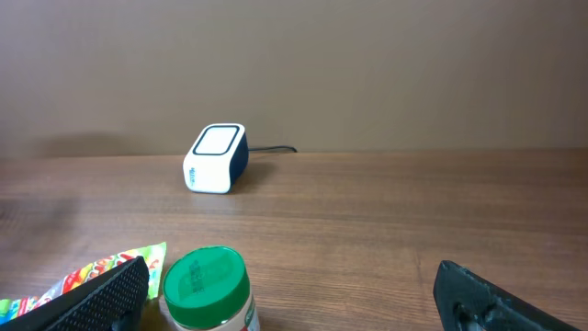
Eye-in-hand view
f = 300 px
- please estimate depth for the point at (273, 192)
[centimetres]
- It's about 51cm away.
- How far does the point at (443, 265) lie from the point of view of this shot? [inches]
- Its depth is about 4in.
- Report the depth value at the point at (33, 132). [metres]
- 0.76m.
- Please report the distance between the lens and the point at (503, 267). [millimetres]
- Looks like 318mm.
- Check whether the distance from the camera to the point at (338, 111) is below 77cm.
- yes
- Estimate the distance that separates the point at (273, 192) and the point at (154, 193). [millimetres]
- Looks like 225mm.
